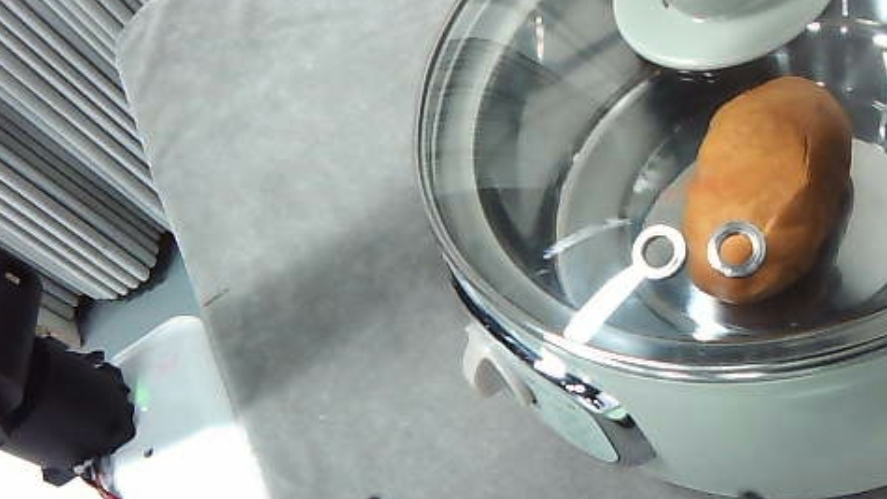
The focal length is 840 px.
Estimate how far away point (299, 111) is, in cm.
56.7
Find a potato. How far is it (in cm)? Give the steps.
Pixel: (772, 184)
Edge pixels: (722, 302), (813, 82)
Size in the image = sqrt((813 - 722)**2 + (302 - 82)**2) = 238 px
True size ~ 9.0 cm
Distance from the camera = focal length * true size / size in the image = 840 * 9.0 / 238 = 31.8 cm
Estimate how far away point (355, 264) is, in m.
0.488
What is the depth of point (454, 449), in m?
0.413
